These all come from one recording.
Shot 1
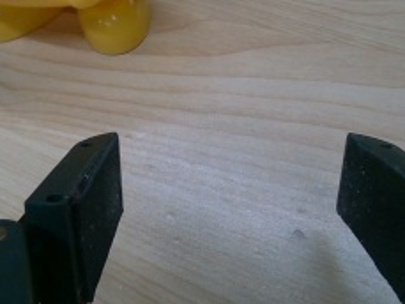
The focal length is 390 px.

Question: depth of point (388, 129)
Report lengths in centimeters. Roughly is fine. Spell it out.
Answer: fourteen centimetres

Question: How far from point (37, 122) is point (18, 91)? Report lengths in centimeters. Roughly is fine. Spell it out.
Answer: two centimetres

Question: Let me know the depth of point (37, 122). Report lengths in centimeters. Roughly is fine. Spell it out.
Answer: sixteen centimetres

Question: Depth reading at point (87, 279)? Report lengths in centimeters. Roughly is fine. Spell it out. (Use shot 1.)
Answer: seven centimetres

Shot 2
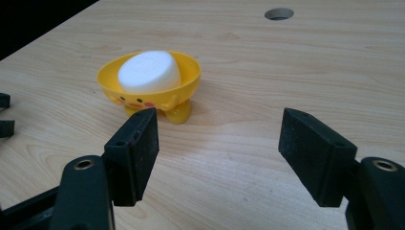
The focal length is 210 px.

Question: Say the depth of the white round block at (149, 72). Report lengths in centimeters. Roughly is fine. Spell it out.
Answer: twenty-one centimetres

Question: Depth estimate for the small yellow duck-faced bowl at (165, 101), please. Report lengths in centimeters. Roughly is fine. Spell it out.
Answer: twenty-one centimetres

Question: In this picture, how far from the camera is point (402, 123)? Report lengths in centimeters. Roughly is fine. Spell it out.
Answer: nineteen centimetres

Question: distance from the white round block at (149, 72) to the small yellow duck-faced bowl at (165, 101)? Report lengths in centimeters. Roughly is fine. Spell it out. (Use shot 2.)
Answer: three centimetres

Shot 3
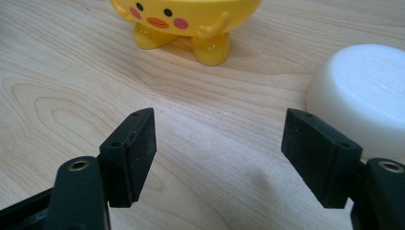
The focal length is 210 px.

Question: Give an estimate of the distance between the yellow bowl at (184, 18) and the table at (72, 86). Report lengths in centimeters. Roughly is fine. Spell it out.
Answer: eleven centimetres

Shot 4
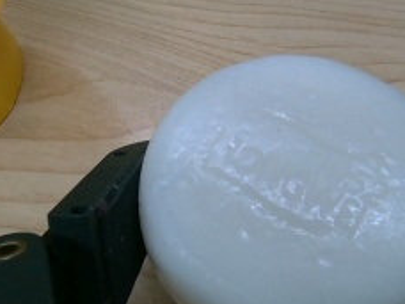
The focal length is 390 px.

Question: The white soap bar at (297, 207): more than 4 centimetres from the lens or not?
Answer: yep

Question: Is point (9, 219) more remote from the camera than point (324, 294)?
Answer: yep

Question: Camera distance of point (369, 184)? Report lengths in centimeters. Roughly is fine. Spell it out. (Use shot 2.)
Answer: six centimetres

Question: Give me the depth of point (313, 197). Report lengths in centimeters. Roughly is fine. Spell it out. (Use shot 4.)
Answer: seven centimetres

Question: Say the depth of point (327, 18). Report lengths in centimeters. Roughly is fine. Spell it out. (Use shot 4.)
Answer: fourteen centimetres

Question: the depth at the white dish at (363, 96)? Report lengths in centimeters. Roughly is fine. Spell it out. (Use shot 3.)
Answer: ten centimetres

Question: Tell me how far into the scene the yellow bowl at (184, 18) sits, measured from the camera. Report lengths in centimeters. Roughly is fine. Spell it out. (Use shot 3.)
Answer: thirteen centimetres

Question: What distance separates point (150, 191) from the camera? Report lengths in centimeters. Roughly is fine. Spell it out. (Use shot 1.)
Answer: thirteen centimetres

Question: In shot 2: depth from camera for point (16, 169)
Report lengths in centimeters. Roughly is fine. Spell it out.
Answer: twenty-four centimetres

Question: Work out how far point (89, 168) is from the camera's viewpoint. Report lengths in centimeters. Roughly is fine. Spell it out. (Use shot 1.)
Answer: eight centimetres

